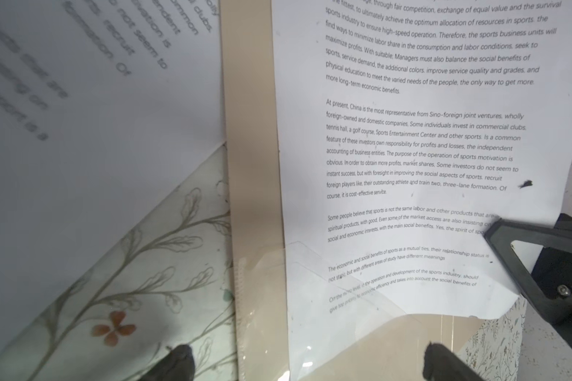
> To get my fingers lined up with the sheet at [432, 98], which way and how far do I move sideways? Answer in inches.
Should be 3.3 in to the right.
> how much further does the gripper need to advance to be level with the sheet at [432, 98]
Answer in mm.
123 mm in the pointing direction.
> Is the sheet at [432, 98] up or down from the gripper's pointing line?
The gripper should go up.
